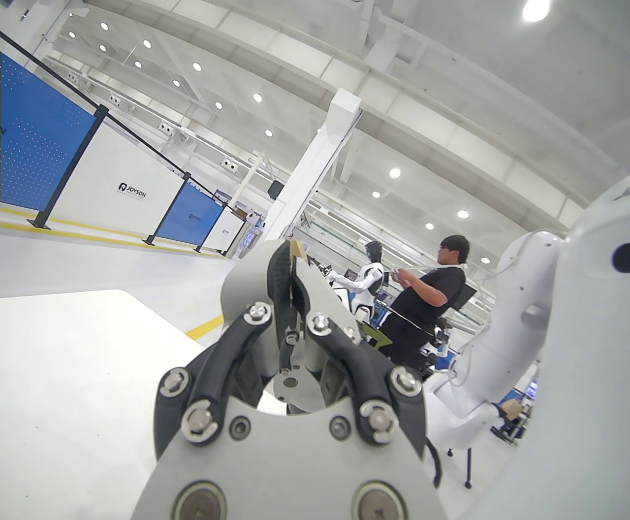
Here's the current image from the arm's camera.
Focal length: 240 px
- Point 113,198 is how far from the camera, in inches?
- 94.5 in.
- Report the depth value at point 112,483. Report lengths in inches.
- 9.9 in.
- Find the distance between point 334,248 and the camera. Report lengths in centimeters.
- 664.4 cm.
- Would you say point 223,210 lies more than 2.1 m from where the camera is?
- Yep.
